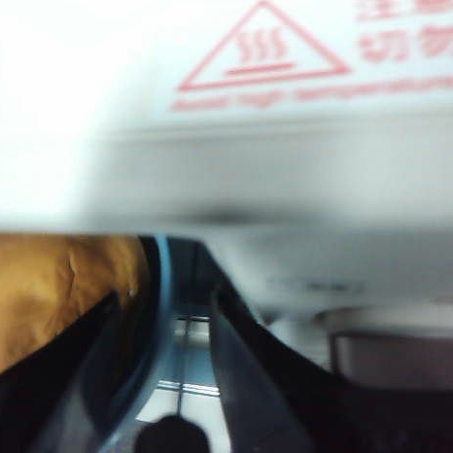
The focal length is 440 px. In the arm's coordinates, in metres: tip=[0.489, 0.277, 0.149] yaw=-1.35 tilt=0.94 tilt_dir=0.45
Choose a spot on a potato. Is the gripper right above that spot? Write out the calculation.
Potato: at (32, 308)
Where the gripper would land: (164, 302)
Offset right in the picture ≈ -0.038 m
Offset up in the picture ≈ -0.003 m
Picture right, in the arm's axes = (cos(yaw), sin(yaw)) = (cos(-1.35), sin(-1.35)) = (0.219, -0.976)
Picture up, in the arm's axes = (-sin(yaw), cos(yaw)) = (0.976, 0.219)
Move = offset right × picture right + offset up × picture up = -0.038 × (0.219, -0.976) + (-0.003) × (0.976, 0.219) = (-0.011, 0.036) m
Goal = tip + move = (0.489, 0.277) + (-0.011, 0.036) = (0.478, 0.313) m
Distance to move = √((-0.011)² + 0.036²) = 0.038 m
Lined up (within 0.02 m)? 0.038 ≥ 0.02, so no
